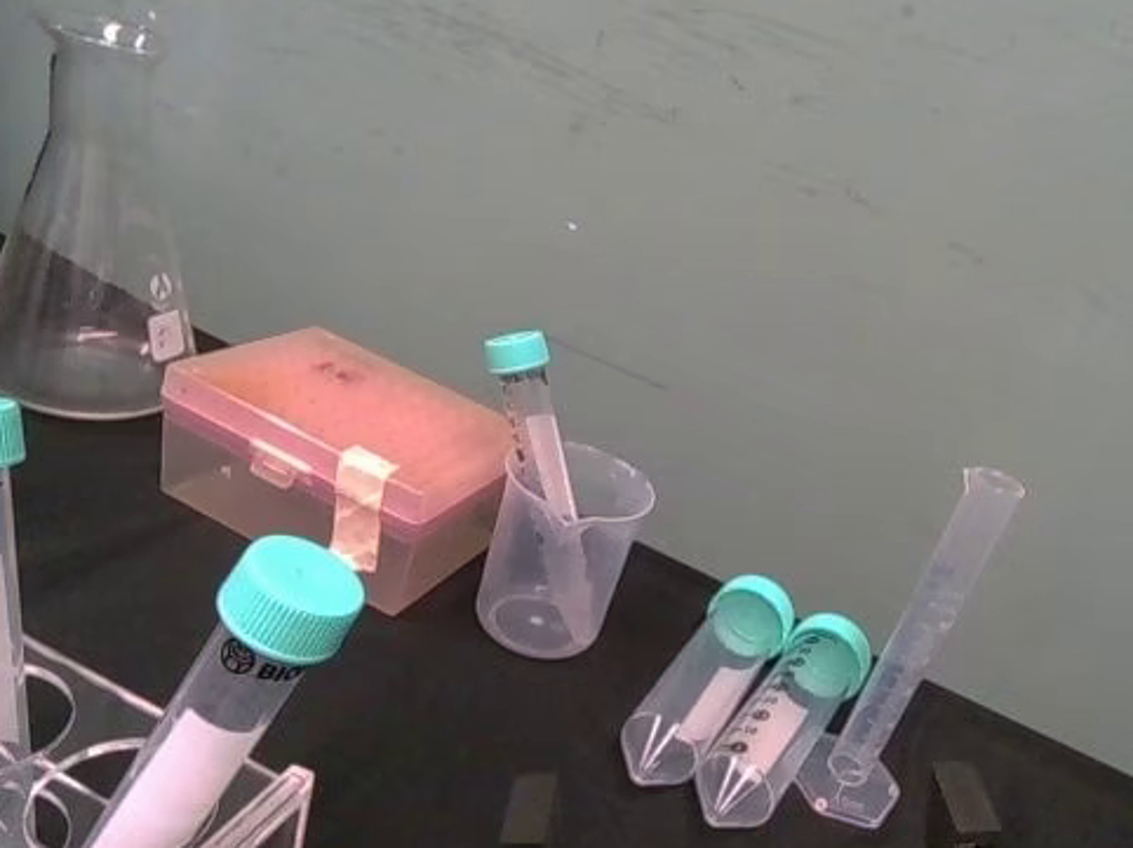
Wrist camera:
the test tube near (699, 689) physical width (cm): 3.0
